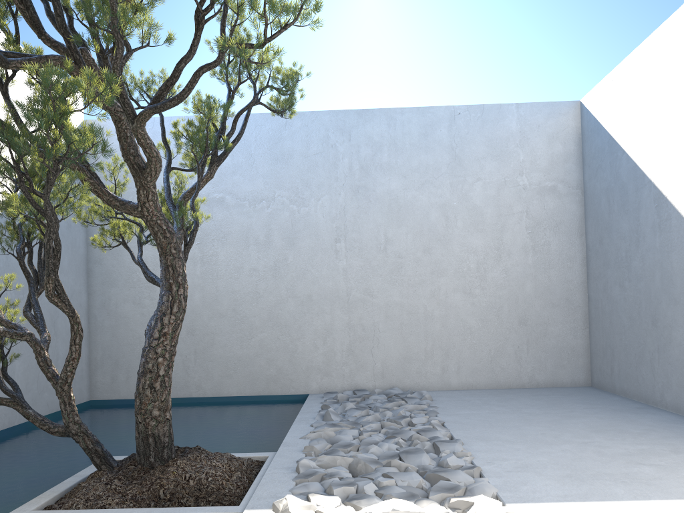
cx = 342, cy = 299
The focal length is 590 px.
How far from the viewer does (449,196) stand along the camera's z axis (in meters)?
5.72

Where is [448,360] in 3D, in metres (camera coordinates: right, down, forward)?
(1.03, 0.59, 5.69)

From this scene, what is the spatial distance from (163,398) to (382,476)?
3.54ft

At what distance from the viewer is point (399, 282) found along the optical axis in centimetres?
571

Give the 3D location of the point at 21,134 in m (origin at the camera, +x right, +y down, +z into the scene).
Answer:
(-1.18, -0.61, 2.17)

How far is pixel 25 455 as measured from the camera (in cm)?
371

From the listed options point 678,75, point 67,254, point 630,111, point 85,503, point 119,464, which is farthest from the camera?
point 67,254

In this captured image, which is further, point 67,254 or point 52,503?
point 67,254

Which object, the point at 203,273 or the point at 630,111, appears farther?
the point at 203,273

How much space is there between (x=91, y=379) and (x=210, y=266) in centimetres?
160

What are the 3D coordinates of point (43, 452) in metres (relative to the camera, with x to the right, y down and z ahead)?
(-1.91, 0.98, 3.77)

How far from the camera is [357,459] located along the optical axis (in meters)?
3.01

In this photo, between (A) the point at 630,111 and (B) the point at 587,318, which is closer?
(A) the point at 630,111

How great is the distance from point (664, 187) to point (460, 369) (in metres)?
2.39

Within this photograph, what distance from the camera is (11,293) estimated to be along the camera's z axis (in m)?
4.50

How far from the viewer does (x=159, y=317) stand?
2.77 metres

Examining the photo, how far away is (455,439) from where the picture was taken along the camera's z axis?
3471 mm

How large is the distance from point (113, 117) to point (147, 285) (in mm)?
3325

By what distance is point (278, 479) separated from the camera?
2.81m

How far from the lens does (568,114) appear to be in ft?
18.7

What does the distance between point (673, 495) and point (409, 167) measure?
13.1 ft

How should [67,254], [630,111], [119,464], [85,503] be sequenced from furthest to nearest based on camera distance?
[67,254] > [630,111] > [119,464] > [85,503]

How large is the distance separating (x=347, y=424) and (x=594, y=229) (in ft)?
10.2
